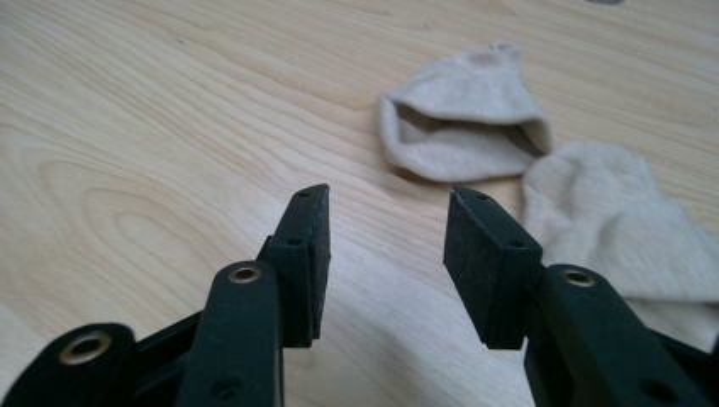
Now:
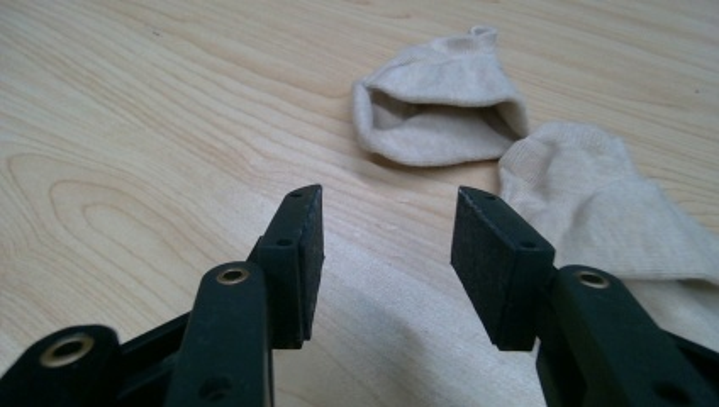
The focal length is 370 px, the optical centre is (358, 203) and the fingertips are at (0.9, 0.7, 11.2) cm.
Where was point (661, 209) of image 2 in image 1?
[686, 229]
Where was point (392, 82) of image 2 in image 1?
[418, 97]
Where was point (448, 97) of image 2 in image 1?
[475, 114]
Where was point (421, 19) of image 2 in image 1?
[440, 31]
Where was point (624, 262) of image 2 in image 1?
[652, 283]
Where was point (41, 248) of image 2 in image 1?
[76, 257]
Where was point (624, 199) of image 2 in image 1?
[649, 219]
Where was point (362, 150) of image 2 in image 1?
[388, 164]
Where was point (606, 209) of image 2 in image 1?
[631, 229]
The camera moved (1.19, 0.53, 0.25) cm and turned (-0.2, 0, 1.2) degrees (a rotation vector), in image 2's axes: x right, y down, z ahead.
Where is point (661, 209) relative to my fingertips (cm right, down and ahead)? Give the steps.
Match in image 1: (686, 229)
Lens distortion: small
Without the rotation = (686, 229) rotated by (0.2, 0, -1.2) degrees = (686, 221)
Shift in x = 686 - 661 = 25 px
Pixels from centre = 686 - 358 = 328 px
Depth = (focal length * move right - pixels from centre * move ahead) / shift = (370 * 1.19 - 328 * 0.25) / 25 = (440.3 - 82) / 25 = 358.3 / 25 = 14.3 cm
Right of the camera: about 11.9 cm
Down from the camera: about 0.2 cm
Offset = (right, down, depth) - fingertips = (11.9, 0.2, 14.3) - (0.9, 0.7, 11.2) = (11.0, -0.5, 3.1) cm
Would closing now pinch that exact spot? no
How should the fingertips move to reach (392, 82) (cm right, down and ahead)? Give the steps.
Match in image 1: (418, 97)
Lens distortion: small
Without the rotation = (418, 97) rotated by (0.2, 0, -1.2) degrees = (416, 94)
Shift in x = 416 - 392 = 24 px
Pixels from centre = 416 - 358 = 58 px
Depth = (focal length * move right - pixels from centre * move ahead) / shift = (370 * 1.19 - 58 * 0.25) / 24 = (440.3 - 14.5) / 24 = 425.8 / 24 = 17.7 cm
Right of the camera = (x - centre x) * depth / focal length = (392 - 358) * 17.7 / 370 = 1.6 cm
Down from the camera = (y - centre y) * depth / focal length = (82 - 203) * 17.7 / 370 = -5.8 cm
Offset = (right, down, depth) - fingertips = (1.6, -5.8, 17.7) - (0.9, 0.7, 11.2) = (0.7, -6.5, 6.5) cm
Would closing now pinch that exact spot? no
